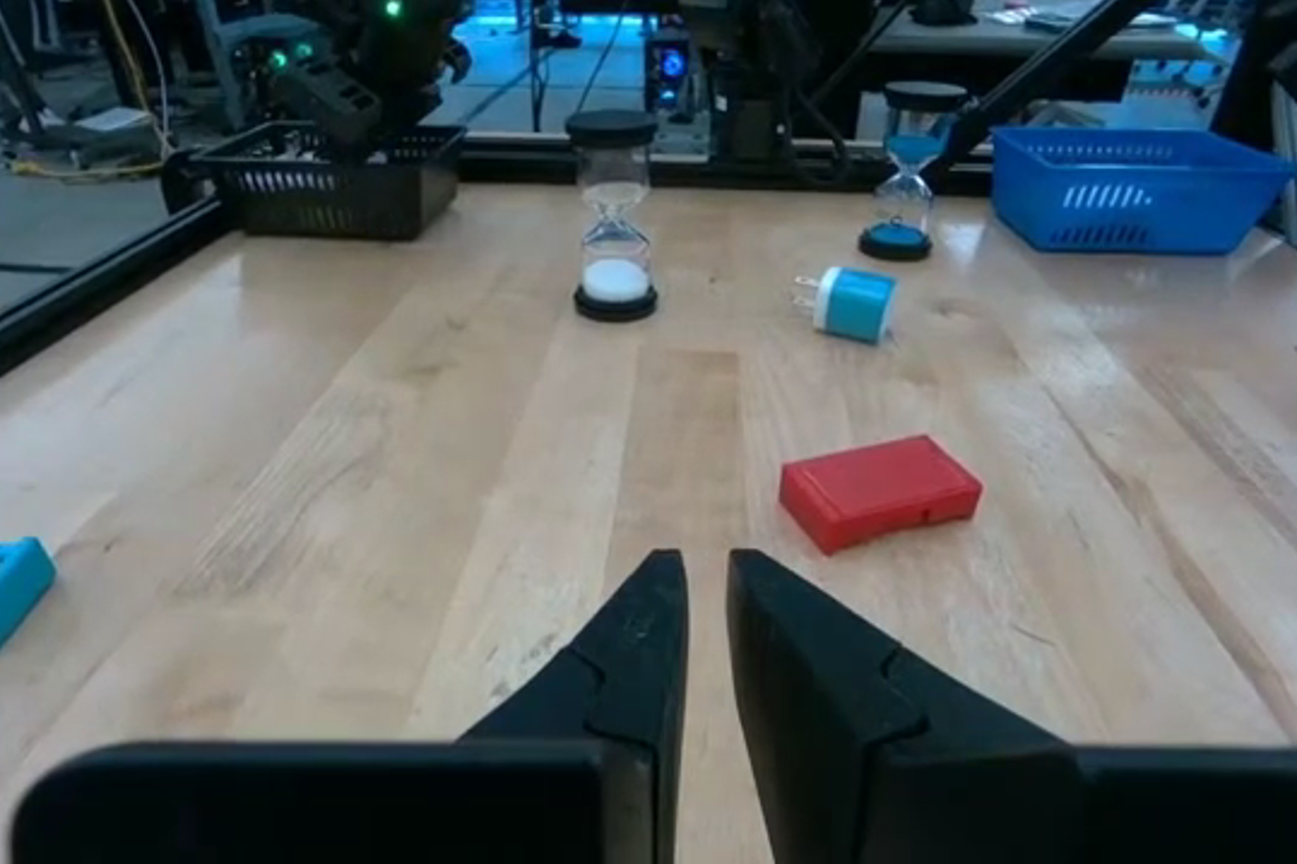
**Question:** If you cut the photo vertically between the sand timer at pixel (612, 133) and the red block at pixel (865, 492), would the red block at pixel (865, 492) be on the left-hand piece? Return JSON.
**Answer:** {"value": "no"}

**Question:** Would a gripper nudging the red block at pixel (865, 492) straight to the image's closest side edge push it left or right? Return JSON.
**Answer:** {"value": "right"}

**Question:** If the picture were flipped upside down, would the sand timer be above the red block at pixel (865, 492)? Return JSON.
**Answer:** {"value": "no"}

